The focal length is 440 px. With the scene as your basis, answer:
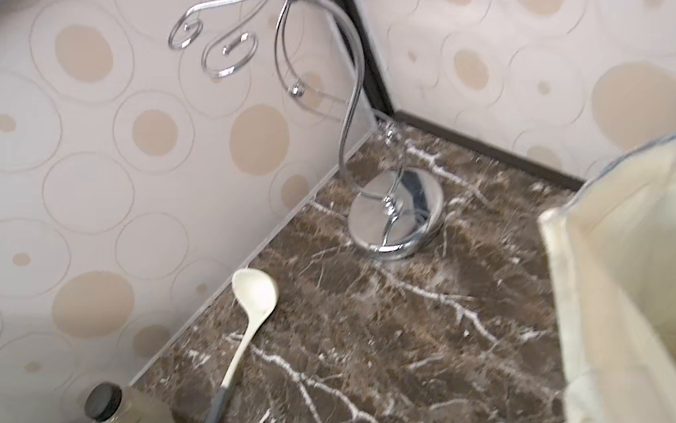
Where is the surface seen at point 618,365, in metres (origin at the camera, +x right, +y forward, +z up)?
(0.116, 0.169, -0.059)

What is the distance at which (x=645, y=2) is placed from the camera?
0.40 meters

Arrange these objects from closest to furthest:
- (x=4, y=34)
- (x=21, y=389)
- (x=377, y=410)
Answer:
(x=377, y=410) → (x=4, y=34) → (x=21, y=389)

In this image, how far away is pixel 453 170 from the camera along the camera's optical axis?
0.65m

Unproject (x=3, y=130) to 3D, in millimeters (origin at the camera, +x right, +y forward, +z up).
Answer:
(-369, 537, 78)

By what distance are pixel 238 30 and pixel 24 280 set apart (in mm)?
418

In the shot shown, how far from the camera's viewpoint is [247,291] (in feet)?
2.08

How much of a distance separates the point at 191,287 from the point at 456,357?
0.46 meters

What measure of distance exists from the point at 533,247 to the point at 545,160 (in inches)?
5.74

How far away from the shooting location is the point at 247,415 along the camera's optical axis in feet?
1.79

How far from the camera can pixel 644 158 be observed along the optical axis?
20.0cm

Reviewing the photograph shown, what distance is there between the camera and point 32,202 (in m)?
0.57

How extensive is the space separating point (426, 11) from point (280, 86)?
241 millimetres

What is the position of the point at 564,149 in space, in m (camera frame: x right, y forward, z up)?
(0.296, 0.570, 0.073)

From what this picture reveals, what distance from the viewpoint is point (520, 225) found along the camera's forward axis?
54.8 cm

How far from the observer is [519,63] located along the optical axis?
1.797ft

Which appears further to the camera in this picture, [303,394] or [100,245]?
[100,245]

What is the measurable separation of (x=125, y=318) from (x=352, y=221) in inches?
14.88

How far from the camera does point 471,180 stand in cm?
62.7

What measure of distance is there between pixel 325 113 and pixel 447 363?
46.7 centimetres

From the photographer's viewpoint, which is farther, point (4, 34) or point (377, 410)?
point (4, 34)

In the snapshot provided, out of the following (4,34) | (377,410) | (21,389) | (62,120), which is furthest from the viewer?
(21,389)

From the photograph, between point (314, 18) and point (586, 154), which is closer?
point (586, 154)
